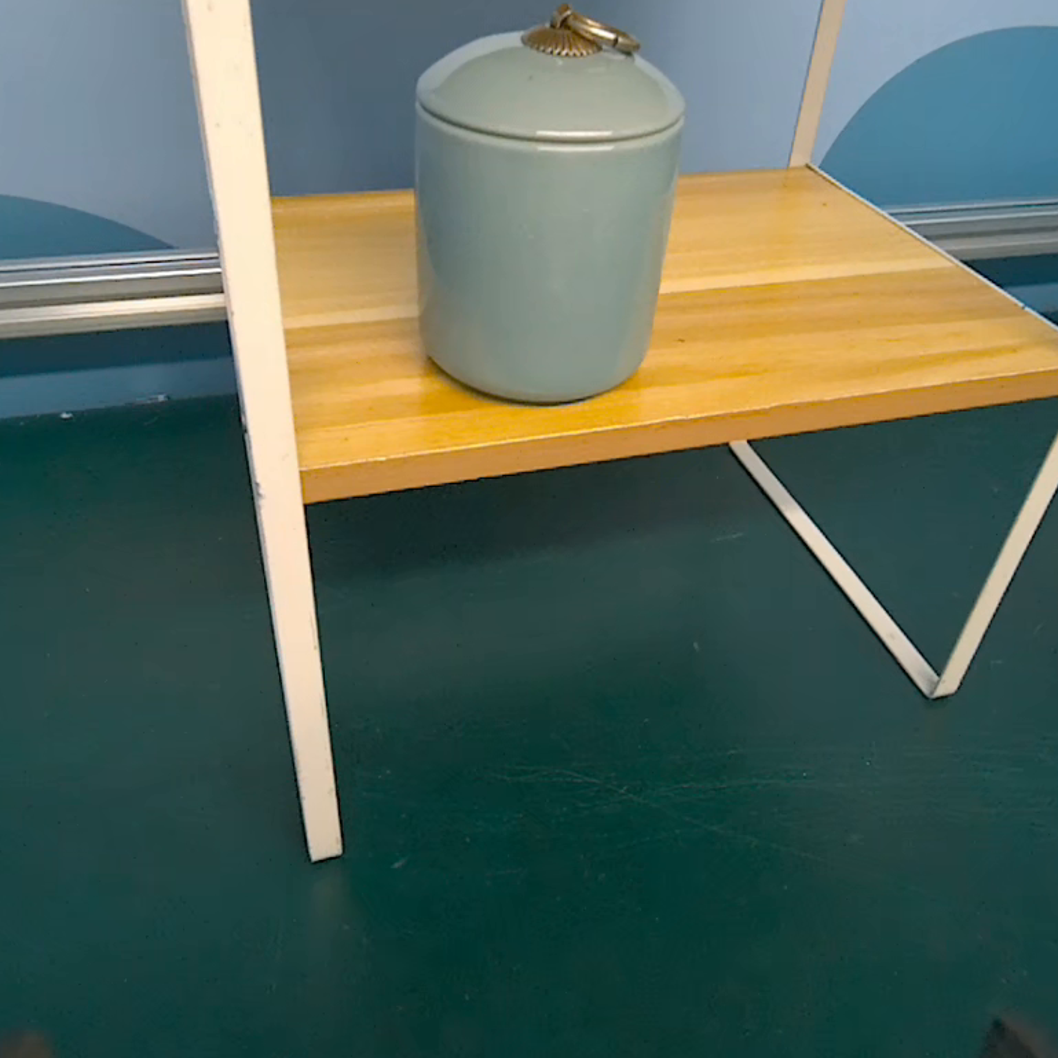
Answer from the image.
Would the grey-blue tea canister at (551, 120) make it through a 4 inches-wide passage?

Yes.

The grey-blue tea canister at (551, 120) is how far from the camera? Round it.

Measured from the camera, the grey-blue tea canister at (551, 120) is 0.22 metres away.

